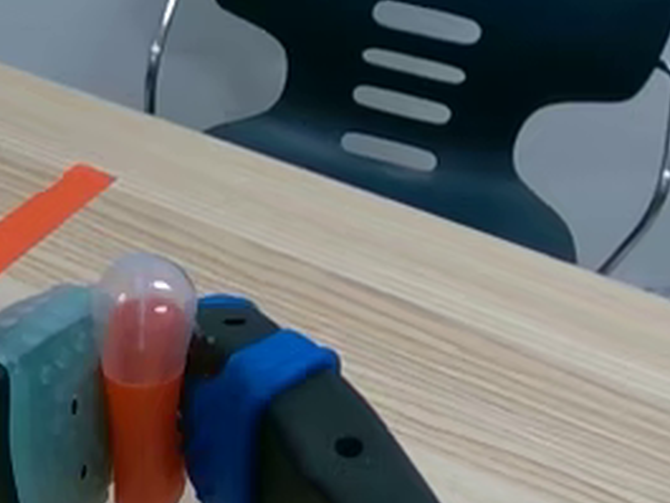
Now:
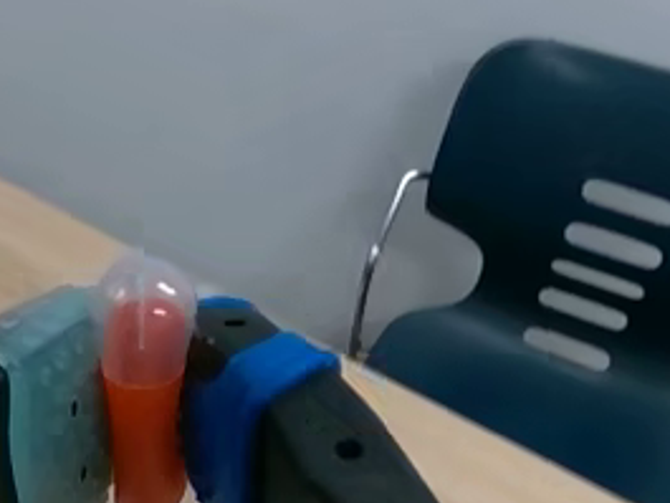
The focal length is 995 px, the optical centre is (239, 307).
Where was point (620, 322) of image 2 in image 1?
[444, 114]
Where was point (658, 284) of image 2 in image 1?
[479, 63]
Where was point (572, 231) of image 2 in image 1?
[381, 11]
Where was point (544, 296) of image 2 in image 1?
[359, 94]
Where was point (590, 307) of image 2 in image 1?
[410, 101]
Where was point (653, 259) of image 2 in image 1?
[471, 33]
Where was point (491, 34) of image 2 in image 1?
out of view
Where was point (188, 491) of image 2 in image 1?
on the gripper
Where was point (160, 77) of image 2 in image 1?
out of view
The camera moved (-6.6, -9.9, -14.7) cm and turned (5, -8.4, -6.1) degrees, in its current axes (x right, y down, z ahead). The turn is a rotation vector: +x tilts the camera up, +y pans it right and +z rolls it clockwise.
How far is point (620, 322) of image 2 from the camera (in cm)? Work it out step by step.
In image 1: (444, 114)
Lens distortion: small
Without the rotation = (444, 114) rotated by (-5, 8.4, 6.1) degrees = (614, 228)
Disparity in y = 228 − 322 = -94 px
Pixels from centre = 228 − 307 = -79 px
Depth = (focal length × move down − pixels from centre × move ahead) / disparity = (995 × (-9.9) − (-79) × (-14.7)) / (-94) = (-9850.5 − 1161.3) / (-94) = -11011.8 / (-94) = 117.1 cm
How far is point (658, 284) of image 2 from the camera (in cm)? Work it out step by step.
In image 1: (479, 63)
Lens distortion: small
Without the rotation = (479, 63) rotated by (-5, 8.4, 6.1) degrees = (656, 179)
Disparity in y = 179 − 284 = -105 px
Pixels from centre = 179 − 307 = -128 px
Depth = (focal length × move down − pixels from centre × move ahead) / disparity = (995 × (-9.9) − (-128) × (-14.7)) / (-105) = (-9850.5 − 1881.6) / (-105) = -11732.1 / (-105) = 111.7 cm
